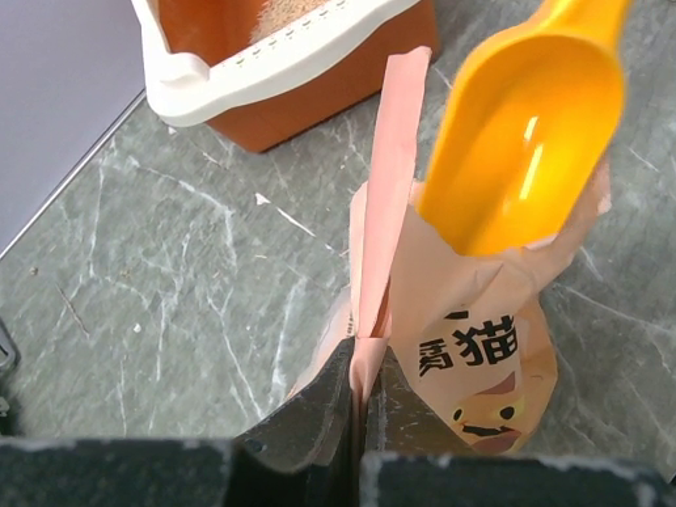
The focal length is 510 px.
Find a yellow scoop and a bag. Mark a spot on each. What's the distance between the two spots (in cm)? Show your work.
Yellow scoop: pixel (528, 127), depth ≈ 18.1 cm
Bag: pixel (461, 321), depth ≈ 18.4 cm
Difference in the image plane ≈ 7.2 cm
Depth difference = 18.4 - 18.1 = 0.3 cm
Straight-line distance = √(difference in the image plane² + depth difference²) = √(7.2² + 0.3²) = 7.2 cm
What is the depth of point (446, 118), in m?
0.18
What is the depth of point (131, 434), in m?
0.46
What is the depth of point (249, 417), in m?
0.42
